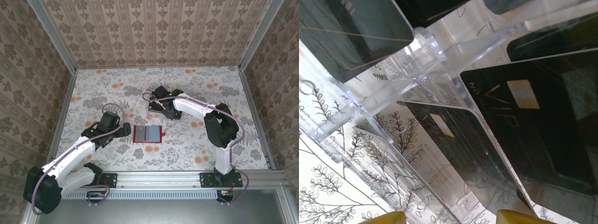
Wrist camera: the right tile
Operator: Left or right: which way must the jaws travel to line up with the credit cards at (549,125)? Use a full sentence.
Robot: Relative to the gripper, the credit cards at (549,125) is on the right.
